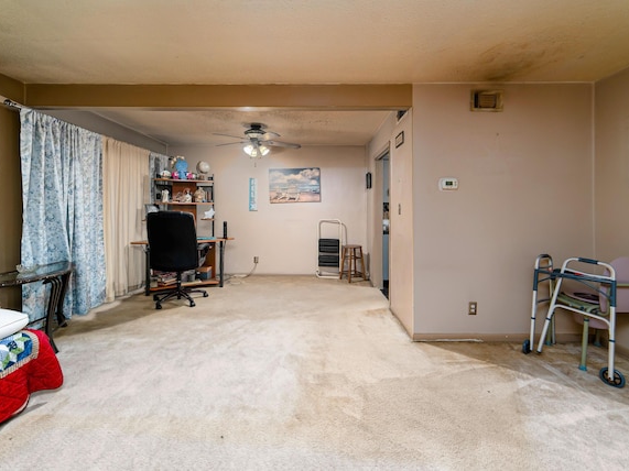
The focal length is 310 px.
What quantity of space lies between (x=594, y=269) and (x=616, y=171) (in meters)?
0.83

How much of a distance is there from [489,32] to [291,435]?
2.60m

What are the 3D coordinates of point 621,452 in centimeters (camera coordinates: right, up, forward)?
(141, -100, 138)

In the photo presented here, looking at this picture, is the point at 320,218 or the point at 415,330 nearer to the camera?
the point at 415,330

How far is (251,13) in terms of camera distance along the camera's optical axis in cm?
176

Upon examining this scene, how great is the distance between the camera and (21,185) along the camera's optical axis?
9.26ft

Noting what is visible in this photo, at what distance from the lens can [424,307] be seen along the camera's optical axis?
8.92 feet

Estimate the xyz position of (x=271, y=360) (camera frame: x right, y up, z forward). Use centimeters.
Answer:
(-33, -95, 234)

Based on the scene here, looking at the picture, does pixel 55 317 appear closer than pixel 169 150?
Yes

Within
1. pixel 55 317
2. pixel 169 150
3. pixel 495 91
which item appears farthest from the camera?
pixel 169 150

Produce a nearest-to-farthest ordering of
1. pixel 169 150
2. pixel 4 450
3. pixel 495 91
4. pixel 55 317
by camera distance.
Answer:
pixel 4 450, pixel 495 91, pixel 55 317, pixel 169 150

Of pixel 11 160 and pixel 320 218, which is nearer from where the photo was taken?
pixel 11 160

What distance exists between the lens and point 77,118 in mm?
3530

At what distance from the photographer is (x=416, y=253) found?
271 cm

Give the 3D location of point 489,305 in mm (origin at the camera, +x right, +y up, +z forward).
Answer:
(1554, -621, 2688)

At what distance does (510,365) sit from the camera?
2.22 meters

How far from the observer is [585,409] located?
1.69m

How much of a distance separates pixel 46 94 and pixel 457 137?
370 cm

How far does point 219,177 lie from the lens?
5676 millimetres

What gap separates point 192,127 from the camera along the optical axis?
4300 millimetres

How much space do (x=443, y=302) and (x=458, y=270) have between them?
31cm

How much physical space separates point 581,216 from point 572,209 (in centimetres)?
10

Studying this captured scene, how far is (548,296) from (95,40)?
158 inches
